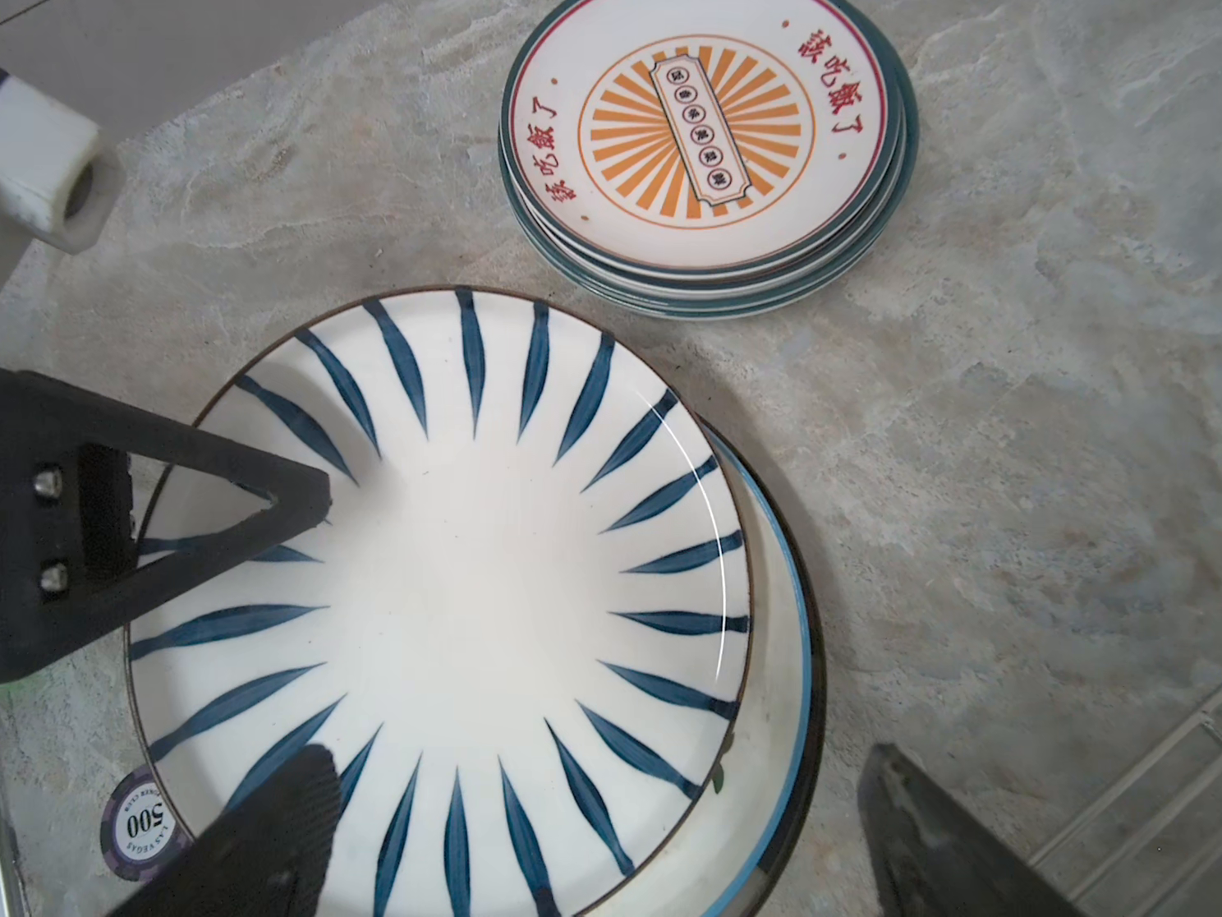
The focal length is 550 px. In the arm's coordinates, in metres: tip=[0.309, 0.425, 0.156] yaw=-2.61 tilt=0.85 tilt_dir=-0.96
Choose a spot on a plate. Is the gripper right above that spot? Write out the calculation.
Plate: pixel (696, 103)
Going straight down, the gripper lands at: (605, 736)
Gap right in the image ≈ 0.051 m
Gap up in the image ≈ 0.265 m
Image right, in the arm's axes = (cos(yaw), sin(yaw)) = (cos(-2.61), sin(-2.61)) = (-0.862, -0.507)
Image up, in the arm's axes = (-sin(yaw), cos(yaw)) = (0.507, -0.862)
Move = gap right × image right + gap up × image up = 0.051 × (-0.862, -0.507) + 0.265 × (0.507, -0.862) = (0.090, -0.254) m
New position = tip + move = (0.309, 0.425) + (0.090, -0.254) = (0.399, 0.171) m
Distance to move = √(0.090² + (-0.254)²) = 0.269 m
Lined up (within 0.02 m)? 0.269 ≥ 0.02, so no
